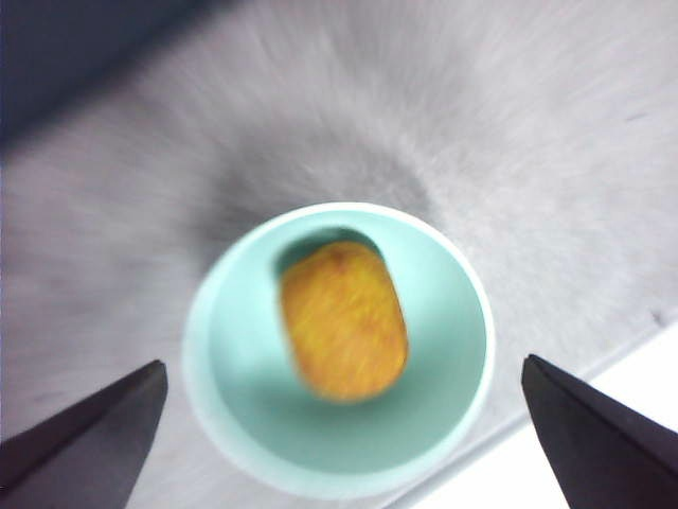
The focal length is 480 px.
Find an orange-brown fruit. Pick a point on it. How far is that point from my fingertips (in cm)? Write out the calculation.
Where the fingertips would meet: pixel (351, 371), depth: about 12.3 cm
Orange-brown fruit: pixel (342, 313), depth: about 19.6 cm
Forward = object depth - fingertip depth = 19.6 - 12.3 = 7.3 cm
Right of the fingertips: about -0.3 cm
Down from the fingertips: about -0.6 cm
Total distance = sqrt(forward^2 + right^2 + down^2) = sqrt(7.3^2 + (-0.3)^2 + (-0.6)^2) = 7.3 cm
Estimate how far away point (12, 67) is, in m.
0.20
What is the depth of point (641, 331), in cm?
25.5
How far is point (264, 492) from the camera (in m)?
0.25
